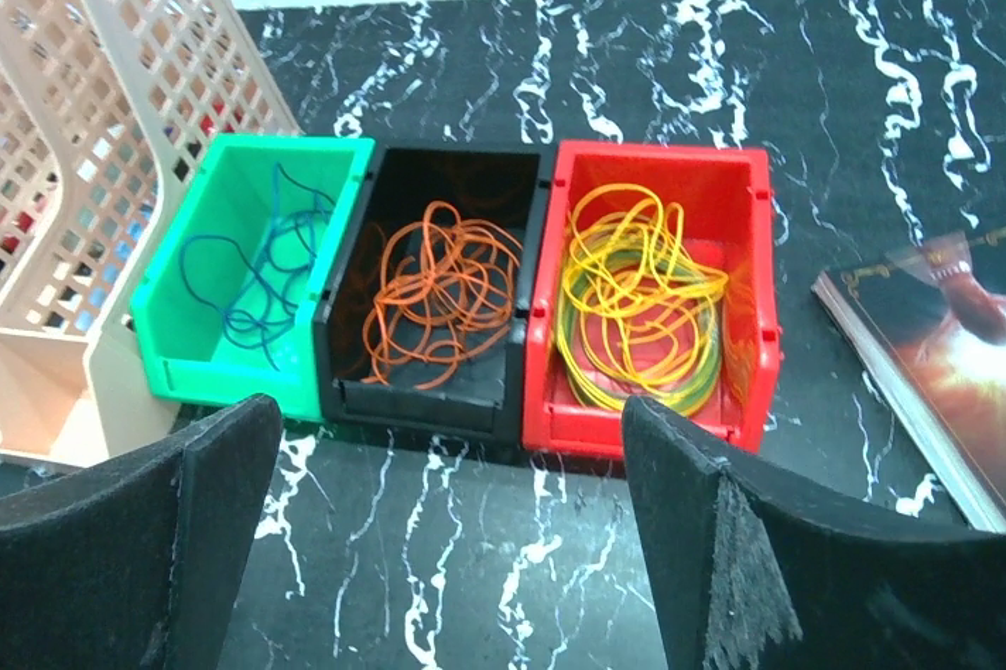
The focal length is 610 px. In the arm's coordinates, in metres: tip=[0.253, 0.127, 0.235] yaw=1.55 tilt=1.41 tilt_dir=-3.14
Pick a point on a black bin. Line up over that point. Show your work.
Black bin: pixel (488, 178)
Where the gripper would land: (532, 567)
Gap right in the image ≈ -0.009 m
Gap up in the image ≈ 0.233 m
Image right, in the arm's axes = (cos(yaw), sin(yaw)) = (cos(1.55), sin(1.55)) = (0.021, 1.000)
Image up, in the arm's axes = (-sin(yaw), cos(yaw)) = (-1.000, 0.021)
Move = gap right * image right + gap up * image up = -0.009 * (0.021, 1.000) + 0.233 * (-1.000, 0.021) = (-0.233, -0.004) m
Target = tip + move = (0.253, 0.127) + (-0.233, -0.004) = (0.020, 0.123) m
Distance to move = sqrt((-0.233)^2 + (-0.004)^2) = 0.233 m
Lined up to begin with (within 0.02 m)? 0.233 >= 0.02, so no
